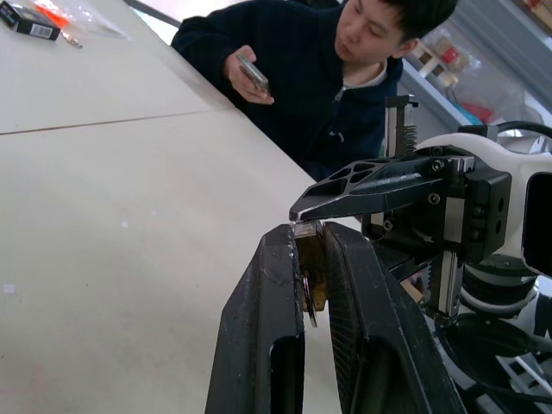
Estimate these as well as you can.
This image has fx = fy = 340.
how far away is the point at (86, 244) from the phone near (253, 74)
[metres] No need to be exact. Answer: 0.52 metres
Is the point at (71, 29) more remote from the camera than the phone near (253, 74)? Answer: no
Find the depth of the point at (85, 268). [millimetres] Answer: 199 millimetres
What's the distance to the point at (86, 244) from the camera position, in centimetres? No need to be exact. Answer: 21 centimetres
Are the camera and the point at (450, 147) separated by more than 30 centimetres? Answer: no
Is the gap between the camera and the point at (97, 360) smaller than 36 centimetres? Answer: yes
